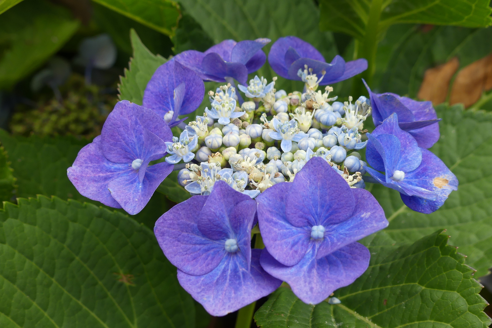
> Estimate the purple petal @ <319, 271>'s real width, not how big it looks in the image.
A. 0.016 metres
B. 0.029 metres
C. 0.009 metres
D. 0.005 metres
B
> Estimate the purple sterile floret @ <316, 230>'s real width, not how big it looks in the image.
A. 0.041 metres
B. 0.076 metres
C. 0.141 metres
A
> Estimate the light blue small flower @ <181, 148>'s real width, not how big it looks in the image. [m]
0.012 metres
